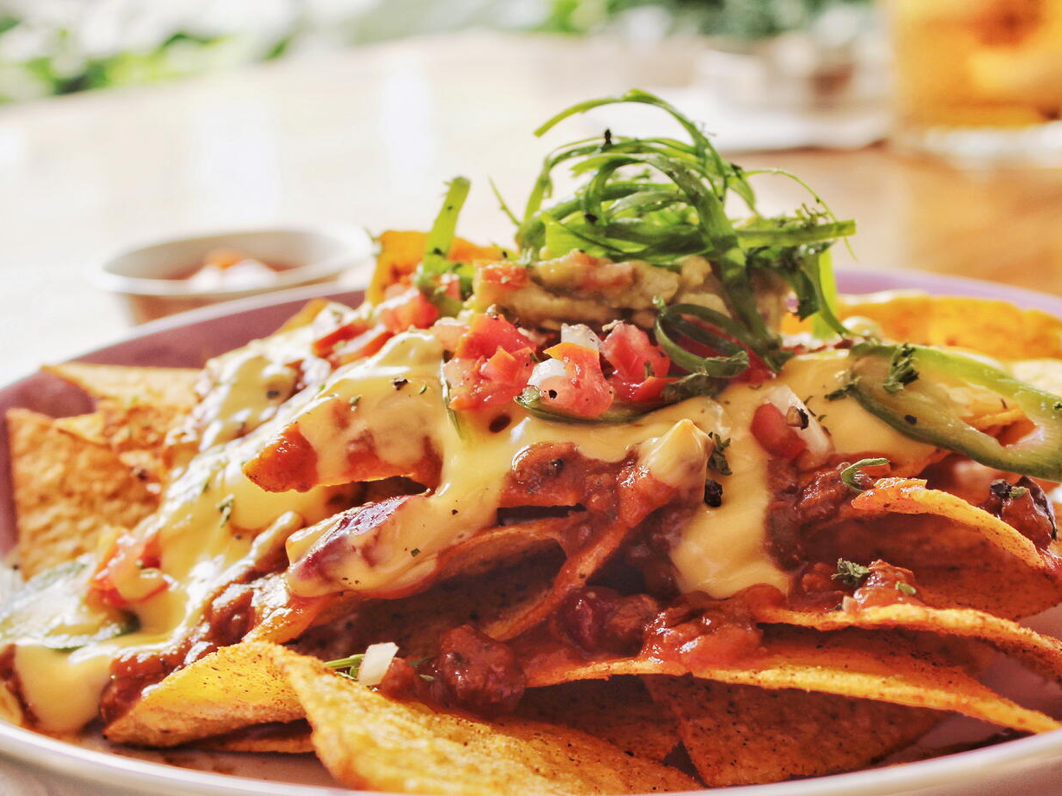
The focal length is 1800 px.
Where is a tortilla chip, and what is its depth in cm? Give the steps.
Pixel: (833, 673)
Endpoints: (534, 662), (1057, 723)
Size in pixels = √((1057 − 534)² + (723 − 662)²) = 527 px
Real size ≈ 7.1 cm
Depth = focal length × real size / size in pixels = 1800 × 7.1 / 527 = 24.3 cm
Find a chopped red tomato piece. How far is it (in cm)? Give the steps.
Pixel: (488, 364)
Endpoints: (456, 409), (515, 327)
Size in pixels = √((515 − 456)² + (409 − 327)²) = 101 px
Real size ≈ 1.5 cm
Depth = focal length × real size / size in pixels = 1800 × 1.5 / 101 = 26.7 cm
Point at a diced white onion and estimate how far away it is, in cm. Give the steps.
Pixel: (810, 428)
Endpoints: (776, 387), (828, 456)
Size in pixels = √((828 − 776)² + (456 − 387)²) = 86 px
Real size ≈ 1.3 cm
Depth = focal length × real size / size in pixels = 1800 × 1.3 / 86 = 27.2 cm
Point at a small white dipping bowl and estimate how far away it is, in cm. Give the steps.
Pixel: (184, 256)
Endpoints: (95, 282), (366, 246)
Size in pixels = √((366 − 95)² + (282 − 246)²) = 273 px
Real size ≈ 6.9 cm
Depth = focal length × real size / size in pixels = 1800 × 6.9 / 273 = 45.5 cm
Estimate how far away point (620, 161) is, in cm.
28.9
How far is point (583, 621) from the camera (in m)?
0.259
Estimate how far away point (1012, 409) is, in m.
0.276
